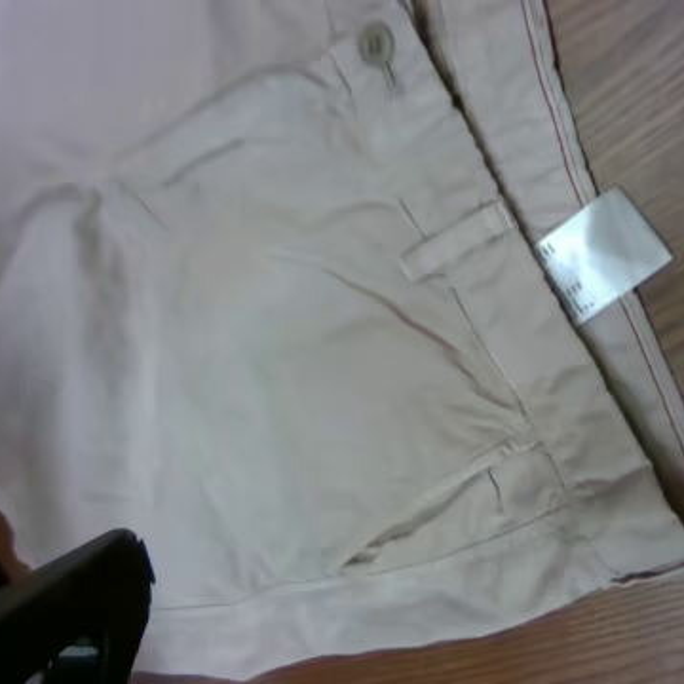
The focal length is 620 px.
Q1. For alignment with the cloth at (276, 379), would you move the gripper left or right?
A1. left

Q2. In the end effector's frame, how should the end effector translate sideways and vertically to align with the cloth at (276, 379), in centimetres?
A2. 9.0 left; 8.9 down

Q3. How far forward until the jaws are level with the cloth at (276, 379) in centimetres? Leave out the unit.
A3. 22.6

